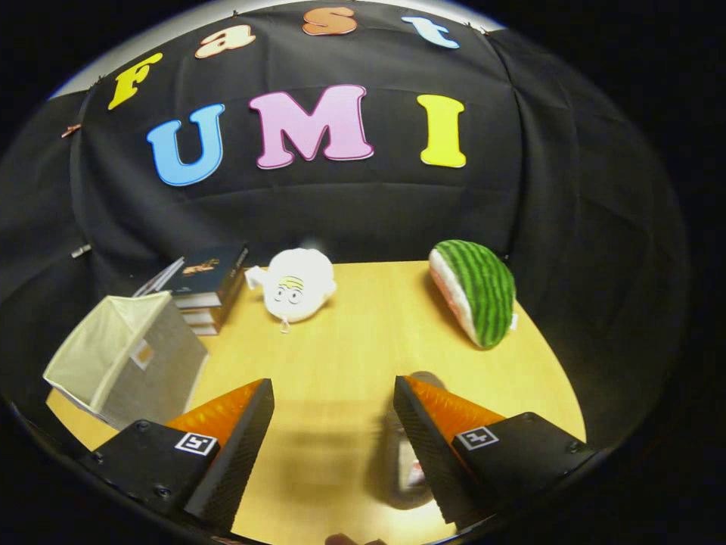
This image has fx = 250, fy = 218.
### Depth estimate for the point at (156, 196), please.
61 centimetres.

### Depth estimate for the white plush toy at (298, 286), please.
47 centimetres.

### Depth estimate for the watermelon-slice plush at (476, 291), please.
40 centimetres.

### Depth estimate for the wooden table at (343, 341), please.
44 centimetres.

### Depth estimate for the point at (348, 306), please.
53 centimetres.

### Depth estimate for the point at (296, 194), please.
72 centimetres.

